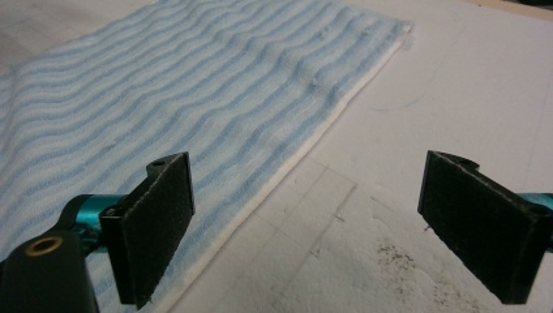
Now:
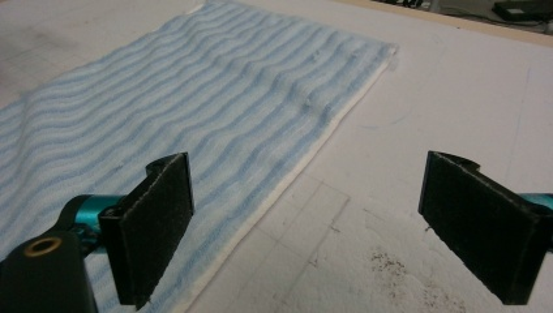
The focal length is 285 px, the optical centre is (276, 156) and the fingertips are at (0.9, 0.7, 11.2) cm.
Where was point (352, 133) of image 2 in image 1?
[361, 116]
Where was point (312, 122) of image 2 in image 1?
[318, 103]
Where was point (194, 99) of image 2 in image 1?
[194, 76]
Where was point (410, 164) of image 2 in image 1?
[422, 151]
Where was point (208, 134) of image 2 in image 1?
[206, 114]
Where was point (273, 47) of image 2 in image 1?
[278, 22]
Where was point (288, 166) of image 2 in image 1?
[291, 149]
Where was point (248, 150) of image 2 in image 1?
[249, 131]
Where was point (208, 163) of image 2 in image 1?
[205, 144]
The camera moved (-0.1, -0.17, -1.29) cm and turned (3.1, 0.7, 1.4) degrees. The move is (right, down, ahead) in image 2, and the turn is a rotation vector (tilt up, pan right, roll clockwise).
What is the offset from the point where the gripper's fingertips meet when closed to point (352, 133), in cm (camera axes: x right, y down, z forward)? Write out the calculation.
Match in image 1: (361, 116)
Lens distortion: small
Corrected for the turn = (361, 116) rotated by (-3.1, -0.7, -1.4) degrees = (356, 130)
Shift in x = 356 - 352 = 4 px, too small to triangulate
Estimated depth ~ 20.8 cm
Right of the camera = (x - centre x) * depth / focal length = (352 - 276) * 20.8 / 285 = 5.5 cm
Down from the camera = (y - centre y) * depth / focal length = (133 - 156) * 20.8 / 285 = -1.7 cm
From the fingertips = (right, down, depth) - fingertips = (5.5, -1.7, 20.8) - (0.9, 0.7, 11.2) = (4.6, -2.4, 9.6) cm
If I closed now, would that point be between the fingertips? no
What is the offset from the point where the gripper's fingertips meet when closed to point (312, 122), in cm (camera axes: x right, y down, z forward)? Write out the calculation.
Match in image 1: (318, 103)
Lens distortion: small
Corrected for the turn = (318, 103) rotated by (-3.1, -0.7, -1.4) degrees = (313, 118)
Shift in y = 118 - 122 = -4 px, too small to triangulate
Estimated depth ~ 21.8 cm
Right of the camera = (x - centre x) * depth / focal length = (312 - 276) * 21.8 / 285 = 2.8 cm
Down from the camera = (y - centre y) * depth / focal length = (122 - 156) * 21.8 / 285 = -2.6 cm
From the fingertips = (right, down, depth) - fingertips = (2.8, -2.6, 21.8) - (0.9, 0.7, 11.2) = (1.9, -3.3, 10.6) cm
If I closed now, would that point be between the fingertips? no
